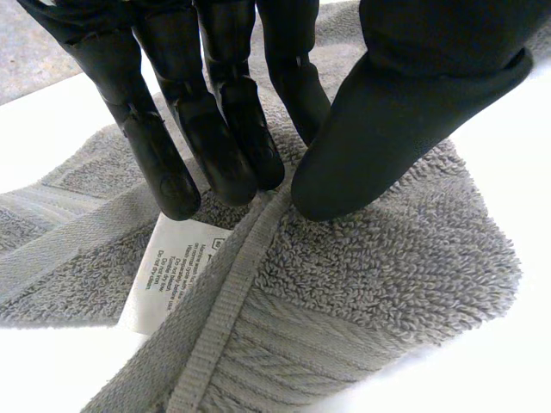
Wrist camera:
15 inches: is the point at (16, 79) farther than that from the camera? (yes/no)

yes

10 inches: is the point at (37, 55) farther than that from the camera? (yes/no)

yes

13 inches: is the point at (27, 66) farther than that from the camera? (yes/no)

yes

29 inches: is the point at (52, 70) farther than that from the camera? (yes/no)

no

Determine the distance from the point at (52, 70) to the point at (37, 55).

1.1 inches

